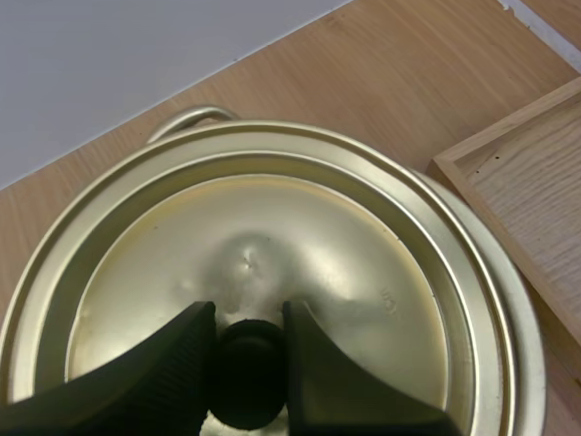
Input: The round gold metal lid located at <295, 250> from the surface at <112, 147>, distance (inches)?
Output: Roughly 7.8 inches.
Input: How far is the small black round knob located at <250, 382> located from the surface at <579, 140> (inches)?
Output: Roughly 9.1 inches.
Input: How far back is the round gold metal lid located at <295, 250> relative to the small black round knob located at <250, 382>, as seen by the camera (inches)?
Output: Roughly 1.2 inches.
